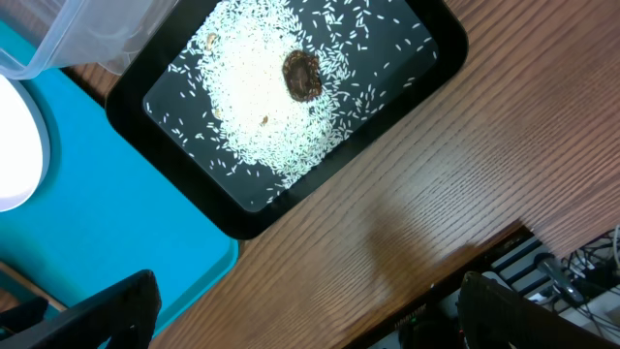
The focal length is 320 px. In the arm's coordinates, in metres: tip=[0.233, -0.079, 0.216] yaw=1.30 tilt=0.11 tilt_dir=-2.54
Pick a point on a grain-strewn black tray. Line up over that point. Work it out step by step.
Grain-strewn black tray: pixel (231, 198)
Spot straight below the gripper: (328, 128)
Gap right in the image ≈ -0.103 m
Gap up in the image ≈ -0.080 m
Image right, in the arm's axes = (cos(yaw), sin(yaw)) = (cos(1.30), sin(1.30)) = (0.267, 0.964)
Image up, in the arm's axes = (-sin(yaw), cos(yaw)) = (-0.964, 0.267)
Move = gap right × image right + gap up × image up = -0.103 × (0.267, 0.964) + (-0.080) × (-0.964, 0.267) = (0.050, -0.121) m
Target = tip + move = (0.233, -0.079) + (0.050, -0.121) = (0.283, -0.200) m
Distance to move = √(0.050² + (-0.121)²) = 0.131 m
Lined up before moving (within 0.02 m)? 0.131 ≥ 0.02, so no
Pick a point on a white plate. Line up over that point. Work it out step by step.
White plate: pixel (24, 139)
Spot straight below the gripper: (328, 128)
Gap right in the image ≈ -0.326 m
Gap up in the image ≈ -0.019 m
Image right, in the arm's axes = (cos(yaw), sin(yaw)) = (cos(1.30), sin(1.30)) = (0.267, 0.964)
Image up, in the arm's axes = (-sin(yaw), cos(yaw)) = (-0.964, 0.267)
Move = gap right × image right + gap up × image up = -0.326 × (0.267, 0.964) + (-0.019) × (-0.964, 0.267) = (-0.069, -0.319) m
Target = tip + move = (0.233, -0.079) + (-0.069, -0.319) = (0.164, -0.398) m
Distance to move = √((-0.069)² + (-0.319)²) = 0.326 m
Lined up before moving (within 0.02 m)? 0.326 ≥ 0.02, so no
